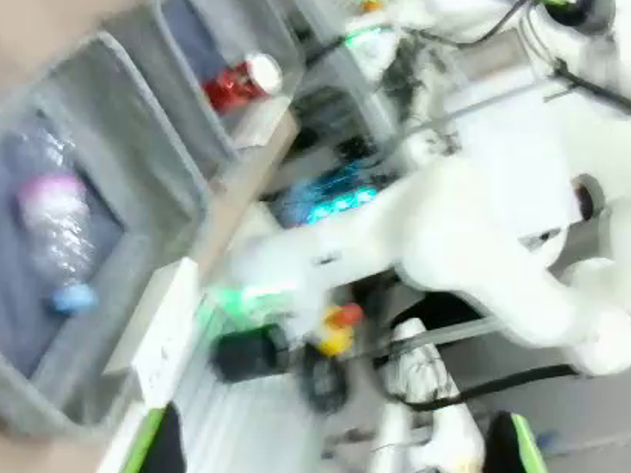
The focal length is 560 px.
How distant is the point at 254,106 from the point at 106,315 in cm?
39.9

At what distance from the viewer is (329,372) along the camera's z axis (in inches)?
40.93

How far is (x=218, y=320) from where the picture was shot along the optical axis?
2.811 ft

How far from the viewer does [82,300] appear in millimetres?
431

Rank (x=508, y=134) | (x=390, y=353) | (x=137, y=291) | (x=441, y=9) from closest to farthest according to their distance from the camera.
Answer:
(x=137, y=291)
(x=390, y=353)
(x=441, y=9)
(x=508, y=134)

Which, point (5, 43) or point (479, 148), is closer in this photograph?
point (5, 43)

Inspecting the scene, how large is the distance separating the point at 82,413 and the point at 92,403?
0.012 meters

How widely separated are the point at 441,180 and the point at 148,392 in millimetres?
501

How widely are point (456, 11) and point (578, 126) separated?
1.642 m

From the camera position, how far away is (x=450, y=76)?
245.6cm

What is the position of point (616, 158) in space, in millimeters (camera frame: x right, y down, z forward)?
(1772, -489, 2948)

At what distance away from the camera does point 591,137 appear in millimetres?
2899

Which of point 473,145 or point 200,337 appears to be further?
point 473,145

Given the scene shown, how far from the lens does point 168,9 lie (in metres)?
0.695

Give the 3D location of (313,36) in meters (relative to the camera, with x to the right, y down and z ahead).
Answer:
(-0.002, -0.654, 1.740)

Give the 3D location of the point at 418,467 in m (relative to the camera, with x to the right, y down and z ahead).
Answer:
(0.217, 0.473, 1.069)

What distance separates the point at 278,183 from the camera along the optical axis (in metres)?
2.143

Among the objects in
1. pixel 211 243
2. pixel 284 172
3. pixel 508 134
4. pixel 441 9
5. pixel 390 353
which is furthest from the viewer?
pixel 284 172

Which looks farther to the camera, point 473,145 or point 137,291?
point 473,145

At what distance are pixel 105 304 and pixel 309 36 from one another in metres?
1.482

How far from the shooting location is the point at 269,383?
92.1cm

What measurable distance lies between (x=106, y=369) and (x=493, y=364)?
2.837 metres

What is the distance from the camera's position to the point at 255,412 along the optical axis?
867 millimetres
